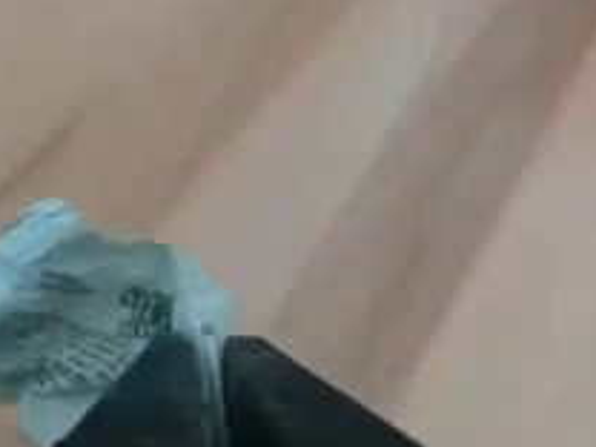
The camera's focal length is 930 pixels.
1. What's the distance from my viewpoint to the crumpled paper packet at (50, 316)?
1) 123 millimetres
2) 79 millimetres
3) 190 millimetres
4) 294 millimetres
1
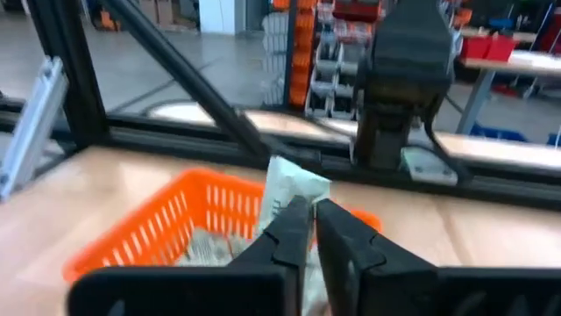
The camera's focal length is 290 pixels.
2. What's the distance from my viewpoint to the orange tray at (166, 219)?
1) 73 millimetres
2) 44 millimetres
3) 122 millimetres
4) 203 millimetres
4
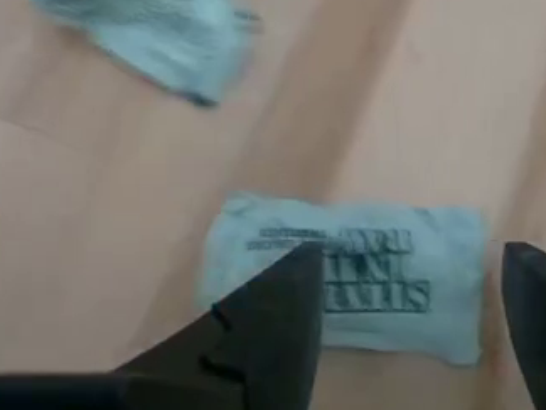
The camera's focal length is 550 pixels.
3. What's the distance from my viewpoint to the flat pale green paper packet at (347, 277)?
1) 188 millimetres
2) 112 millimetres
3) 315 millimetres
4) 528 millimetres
2
